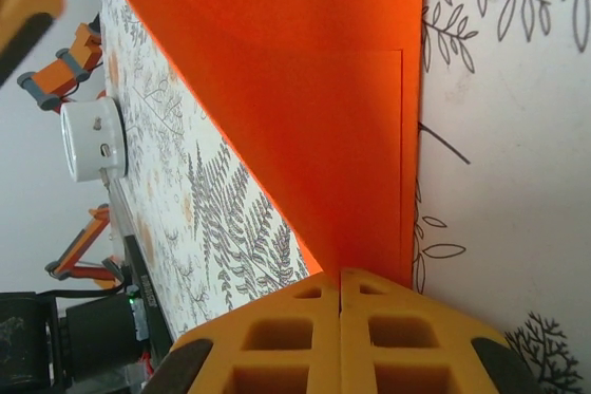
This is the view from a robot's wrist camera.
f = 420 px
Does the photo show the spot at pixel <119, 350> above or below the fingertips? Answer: Below
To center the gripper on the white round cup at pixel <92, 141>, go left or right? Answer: Left
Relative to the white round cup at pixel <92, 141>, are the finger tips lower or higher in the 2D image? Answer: Lower
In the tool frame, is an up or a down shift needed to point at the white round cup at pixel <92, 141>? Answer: Down
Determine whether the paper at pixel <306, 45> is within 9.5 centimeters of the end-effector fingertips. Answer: Yes
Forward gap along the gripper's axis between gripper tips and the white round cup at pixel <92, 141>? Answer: 11.2 inches
